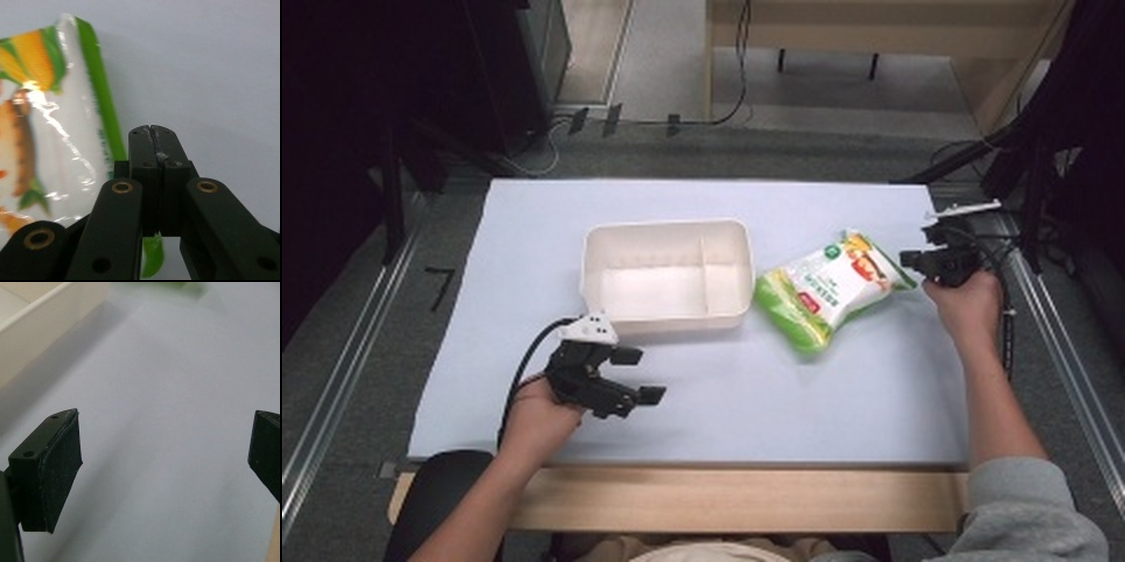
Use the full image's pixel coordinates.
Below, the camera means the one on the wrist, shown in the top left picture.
Okay, how far behind the spot at (x=198, y=203) does the spot at (x=274, y=175) sit? Measure in metres. -> 0.082 metres
please estimate depth for the spot at (x=174, y=108)
Measure in metres. -> 0.165 metres
How far is the spot at (x=278, y=208) away from the spot at (x=174, y=108)? Measure in metres. -> 0.083 metres
What is the true 3D distance from the spot at (x=7, y=20) to the spot at (x=48, y=23)? Measure in metres. -> 0.035 metres
